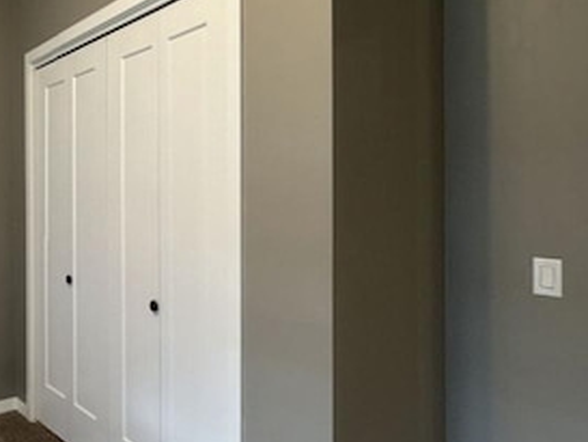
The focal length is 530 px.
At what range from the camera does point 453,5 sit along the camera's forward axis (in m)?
2.06

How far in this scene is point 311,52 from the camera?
1.56m

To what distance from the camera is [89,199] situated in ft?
7.83

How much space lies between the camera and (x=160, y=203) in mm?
2025

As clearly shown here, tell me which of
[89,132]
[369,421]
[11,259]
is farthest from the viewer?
[11,259]

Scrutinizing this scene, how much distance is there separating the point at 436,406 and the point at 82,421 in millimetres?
1607

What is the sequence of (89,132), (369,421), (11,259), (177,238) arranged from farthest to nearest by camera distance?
(11,259), (89,132), (177,238), (369,421)

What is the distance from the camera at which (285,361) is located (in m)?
1.61

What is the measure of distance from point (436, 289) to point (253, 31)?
1.06m

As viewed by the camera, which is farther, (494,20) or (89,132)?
(89,132)

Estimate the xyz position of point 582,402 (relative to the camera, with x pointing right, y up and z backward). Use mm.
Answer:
(808, -549, -1855)

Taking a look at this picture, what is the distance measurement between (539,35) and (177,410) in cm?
171

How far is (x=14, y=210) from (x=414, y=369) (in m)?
2.35

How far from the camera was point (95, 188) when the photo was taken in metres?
2.35

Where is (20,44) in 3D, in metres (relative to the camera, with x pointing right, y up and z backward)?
(-1.59, 1.04, -2.85)

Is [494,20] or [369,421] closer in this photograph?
[369,421]

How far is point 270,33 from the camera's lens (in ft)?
5.42

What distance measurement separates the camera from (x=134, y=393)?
2144mm

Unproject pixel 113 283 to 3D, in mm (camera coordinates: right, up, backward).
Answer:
(-819, -280, -2260)

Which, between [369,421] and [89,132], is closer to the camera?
[369,421]

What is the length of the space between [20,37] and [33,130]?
586 mm

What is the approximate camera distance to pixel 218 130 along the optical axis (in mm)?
1810

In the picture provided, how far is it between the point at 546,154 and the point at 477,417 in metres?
0.88
